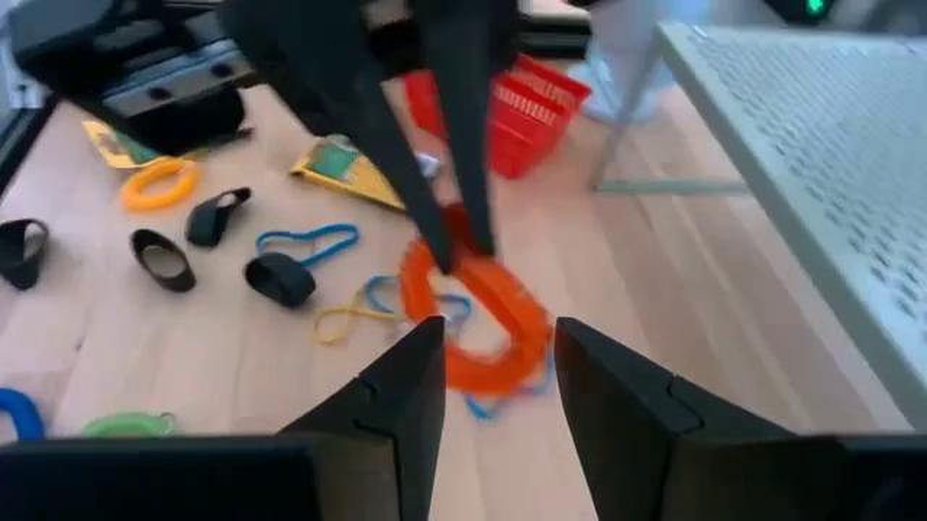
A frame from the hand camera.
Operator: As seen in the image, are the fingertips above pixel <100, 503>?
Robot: Yes.
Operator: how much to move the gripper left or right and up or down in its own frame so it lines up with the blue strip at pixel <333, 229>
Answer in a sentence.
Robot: The alignment correction needed for the blue strip at pixel <333, 229> in the end effector's frame is 0.110 metres left and 0.051 metres down.
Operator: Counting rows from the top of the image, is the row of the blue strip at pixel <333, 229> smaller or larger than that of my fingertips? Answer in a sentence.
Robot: The row number is smaller for the blue strip at pixel <333, 229>.
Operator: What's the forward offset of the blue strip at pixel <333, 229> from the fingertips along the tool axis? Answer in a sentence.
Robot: Only counting the approach direction, the blue strip at pixel <333, 229> is forward of the fingertip plane by 0.253 metres.
